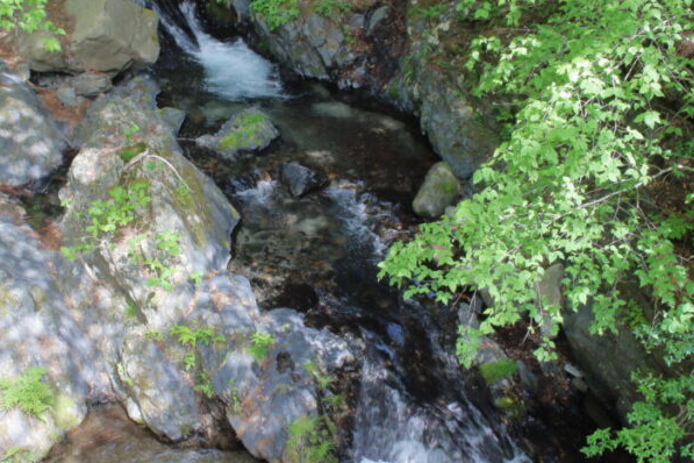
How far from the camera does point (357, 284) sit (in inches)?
287

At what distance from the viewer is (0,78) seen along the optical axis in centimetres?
793

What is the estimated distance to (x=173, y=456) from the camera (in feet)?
18.3

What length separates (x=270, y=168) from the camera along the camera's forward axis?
8.75 metres

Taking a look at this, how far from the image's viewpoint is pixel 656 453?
15.9 feet

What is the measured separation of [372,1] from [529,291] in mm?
8069

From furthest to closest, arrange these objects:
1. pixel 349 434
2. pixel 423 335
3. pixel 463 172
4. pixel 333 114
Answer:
pixel 333 114
pixel 463 172
pixel 423 335
pixel 349 434

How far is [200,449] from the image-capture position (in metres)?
5.68

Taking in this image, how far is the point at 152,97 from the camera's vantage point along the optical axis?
31.0ft

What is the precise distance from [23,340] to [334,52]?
714 centimetres

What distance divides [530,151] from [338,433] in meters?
3.21

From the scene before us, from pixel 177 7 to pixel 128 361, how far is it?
802 centimetres

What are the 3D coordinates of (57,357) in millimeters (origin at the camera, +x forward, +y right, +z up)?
(5798, -2856, -1241)

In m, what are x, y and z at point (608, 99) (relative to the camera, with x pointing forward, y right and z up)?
(5.21, 2.18, 1.11)

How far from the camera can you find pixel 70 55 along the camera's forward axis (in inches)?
348

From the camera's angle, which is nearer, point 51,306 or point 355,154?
point 51,306

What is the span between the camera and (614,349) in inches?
235

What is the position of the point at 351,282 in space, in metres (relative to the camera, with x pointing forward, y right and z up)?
(7.29, 0.04, -0.61)

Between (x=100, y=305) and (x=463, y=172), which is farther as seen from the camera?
(x=463, y=172)

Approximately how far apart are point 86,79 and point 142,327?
15.5 ft

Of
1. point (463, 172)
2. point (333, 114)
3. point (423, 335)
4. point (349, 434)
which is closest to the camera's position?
point (349, 434)

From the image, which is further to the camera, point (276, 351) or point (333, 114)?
point (333, 114)

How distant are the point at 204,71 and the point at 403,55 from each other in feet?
11.7
